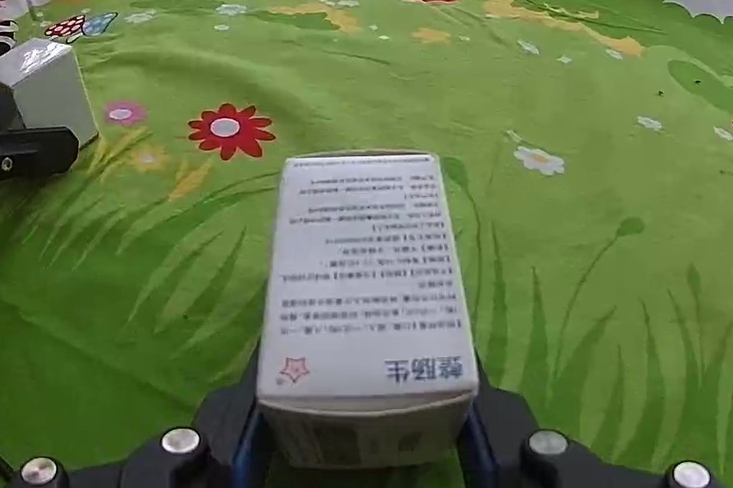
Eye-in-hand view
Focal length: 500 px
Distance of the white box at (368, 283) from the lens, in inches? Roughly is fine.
4 in from the camera.
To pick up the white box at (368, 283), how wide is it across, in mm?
My estimate is 38 mm.
